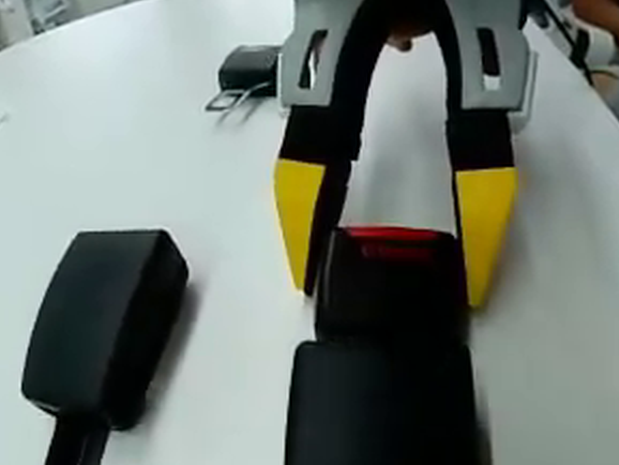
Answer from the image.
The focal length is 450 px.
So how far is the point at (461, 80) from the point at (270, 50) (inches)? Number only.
7.4
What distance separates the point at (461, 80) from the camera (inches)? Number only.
6.0
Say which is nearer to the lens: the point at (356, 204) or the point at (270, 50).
point at (356, 204)
